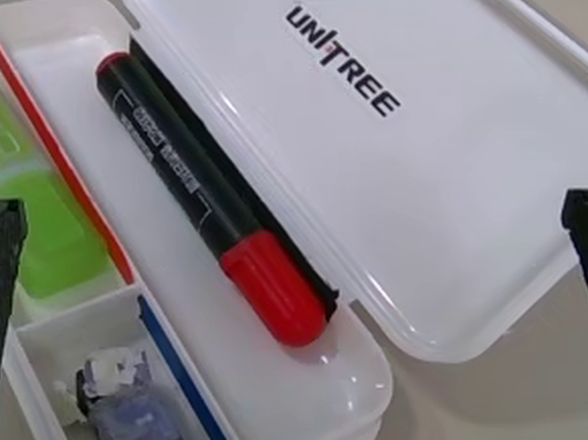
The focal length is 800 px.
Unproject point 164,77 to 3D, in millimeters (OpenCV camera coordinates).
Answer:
(-46, -51, 280)

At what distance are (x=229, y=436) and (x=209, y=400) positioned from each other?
0.034ft

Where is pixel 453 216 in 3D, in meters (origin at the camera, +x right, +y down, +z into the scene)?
(0.047, -0.001, 0.238)

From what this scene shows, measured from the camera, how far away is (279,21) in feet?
0.92

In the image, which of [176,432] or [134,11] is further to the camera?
[134,11]

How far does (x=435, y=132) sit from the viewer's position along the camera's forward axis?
246mm

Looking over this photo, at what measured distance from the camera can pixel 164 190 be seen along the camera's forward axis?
26.7 cm

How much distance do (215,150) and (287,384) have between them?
0.08 metres

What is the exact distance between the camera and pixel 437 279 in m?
0.23

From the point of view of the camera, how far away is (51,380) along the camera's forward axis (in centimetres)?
20.9

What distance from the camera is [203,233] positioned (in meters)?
0.25

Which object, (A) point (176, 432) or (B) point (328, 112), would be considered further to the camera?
(B) point (328, 112)

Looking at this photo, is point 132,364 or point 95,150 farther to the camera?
point 95,150

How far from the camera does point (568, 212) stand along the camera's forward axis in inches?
4.21

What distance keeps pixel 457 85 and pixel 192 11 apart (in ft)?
0.36

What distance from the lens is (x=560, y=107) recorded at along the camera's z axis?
220mm

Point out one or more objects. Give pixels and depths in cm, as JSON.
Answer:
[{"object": "red marker", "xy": [205, 192], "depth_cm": 24.8}, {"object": "lid", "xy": [405, 71], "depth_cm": 25.3}]

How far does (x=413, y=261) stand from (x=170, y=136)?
8.8cm
